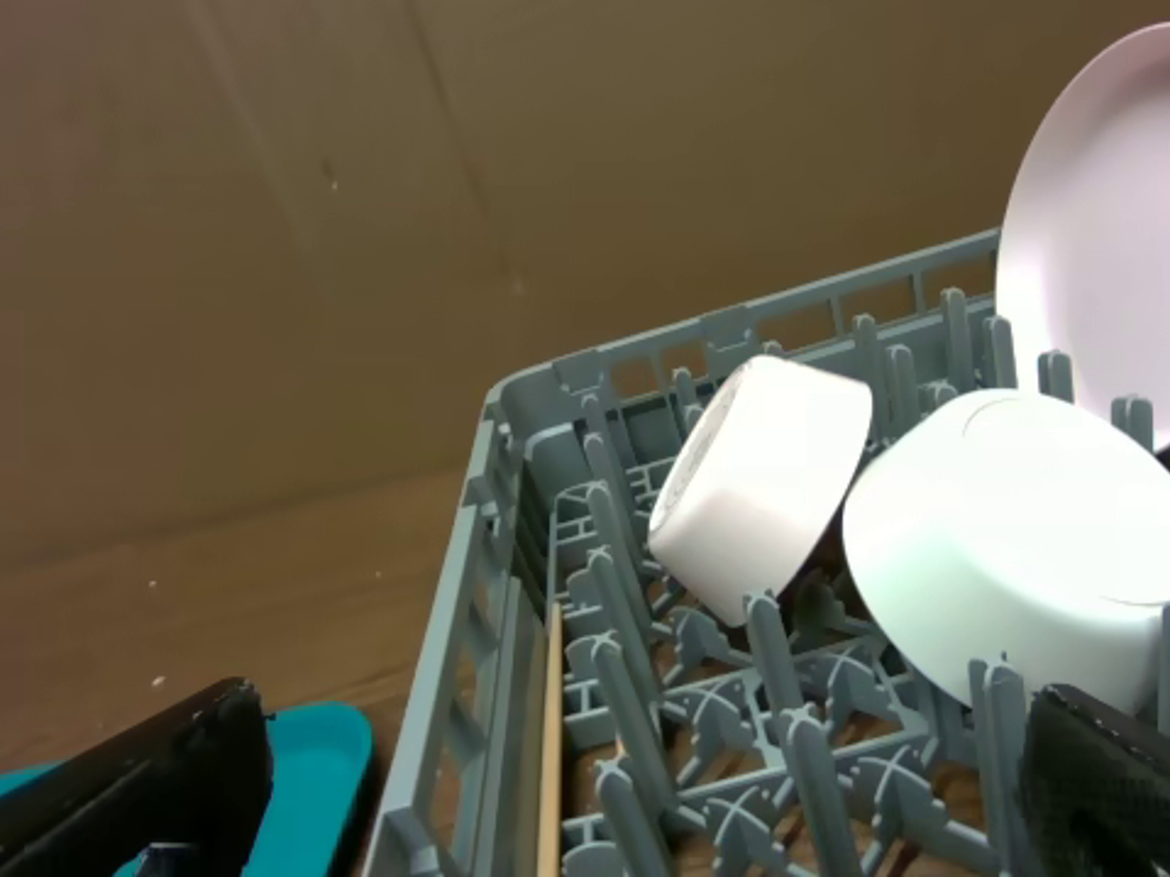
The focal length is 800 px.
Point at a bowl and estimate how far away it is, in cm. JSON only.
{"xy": [1041, 560], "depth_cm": 23.4}
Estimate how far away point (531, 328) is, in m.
0.62
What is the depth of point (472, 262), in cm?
60.2
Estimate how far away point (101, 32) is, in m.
0.54
